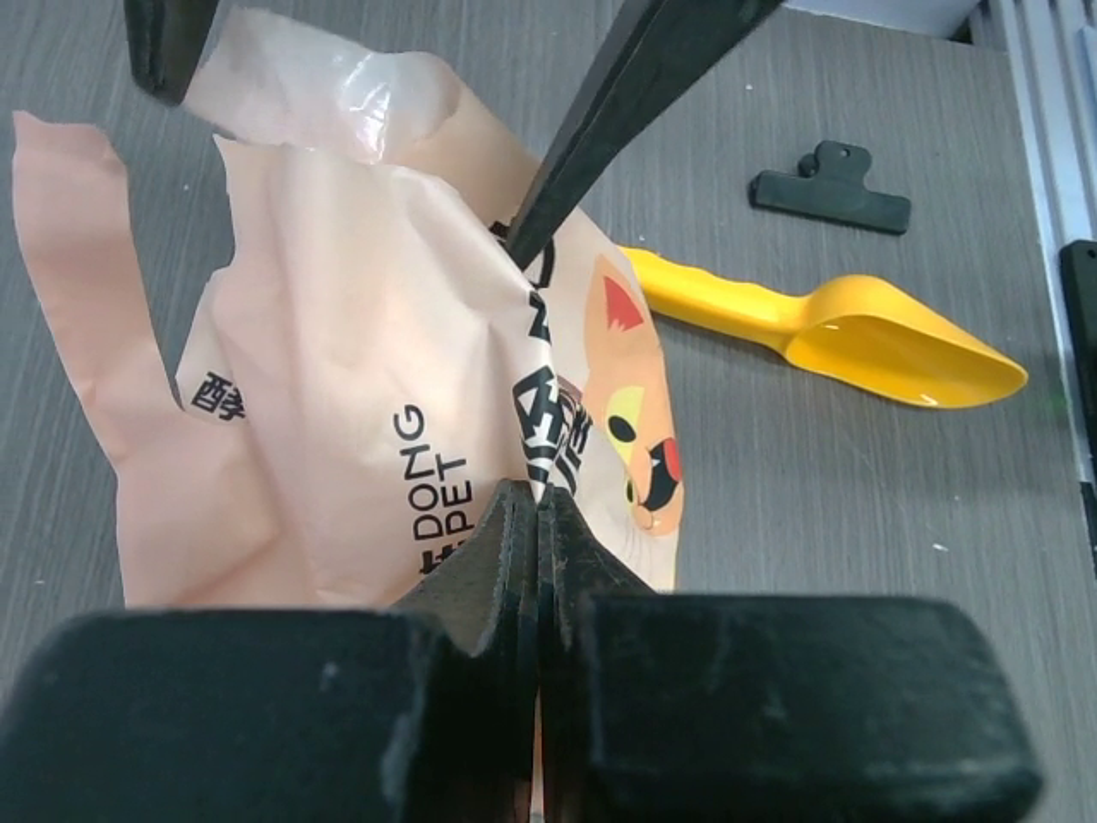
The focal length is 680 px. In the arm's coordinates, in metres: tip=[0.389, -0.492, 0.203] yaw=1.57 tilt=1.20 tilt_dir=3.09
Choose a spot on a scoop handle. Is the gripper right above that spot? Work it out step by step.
Scoop handle: at (691, 295)
Where the gripper would land: (534, 497)
Offset right in the picture ≈ 0.098 m
Offset up in the picture ≈ 0.136 m
Picture right, in the arm's axes = (cos(yaw), sin(yaw)) = (cos(1.57), sin(1.57)) = (0.001, 1.000)
Picture up, in the arm's axes = (-sin(yaw), cos(yaw)) = (-1.000, 0.001)
Move = offset right * picture right + offset up * picture up = 0.098 * (0.001, 1.000) + 0.136 * (-1.000, 0.001) = (-0.136, 0.098) m
New position = tip + move = (0.389, -0.492) + (-0.136, 0.098) = (0.253, -0.394) m
Distance to move = sqrt((-0.136)^2 + 0.098^2) = 0.168 m
Lined up (within 0.02 m)? 0.168 >= 0.02, so no
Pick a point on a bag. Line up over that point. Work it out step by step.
Bag: at (374, 367)
Where the gripper would land: (534, 497)
Offset right in the picture ≈ -0.035 m
Offset up in the picture ≈ 0.023 m
Picture right, in the arm's axes = (cos(yaw), sin(yaw)) = (cos(1.57), sin(1.57)) = (0.001, 1.000)
Picture up, in the arm's axes = (-sin(yaw), cos(yaw)) = (-1.000, 0.001)
Move = offset right * picture right + offset up * picture up = -0.035 * (0.001, 1.000) + 0.023 * (-1.000, 0.001) = (-0.023, -0.035) m
New position = tip + move = (0.389, -0.492) + (-0.023, -0.035) = (0.366, -0.527) m
Distance to move = sqrt((-0.023)^2 + (-0.035)^2) = 0.042 m
Lined up to begin with (within 0.02 m)? 0.042 >= 0.02, so no
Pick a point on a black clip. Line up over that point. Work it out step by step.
Black clip: at (828, 189)
Where the gripper would land: (534, 497)
Offset right in the picture ≈ 0.196 m
Offset up in the picture ≈ 0.223 m
Picture right, in the arm's axes = (cos(yaw), sin(yaw)) = (cos(1.57), sin(1.57)) = (0.001, 1.000)
Picture up, in the arm's axes = (-sin(yaw), cos(yaw)) = (-1.000, 0.001)
Move = offset right * picture right + offset up * picture up = 0.196 * (0.001, 1.000) + 0.223 * (-1.000, 0.001) = (-0.223, 0.196) m
New position = tip + move = (0.389, -0.492) + (-0.223, 0.196) = (0.166, -0.296) m
Distance to move = sqrt((-0.223)^2 + 0.196^2) = 0.297 m
Lined up to begin with (within 0.02 m)? 0.297 >= 0.02, so no
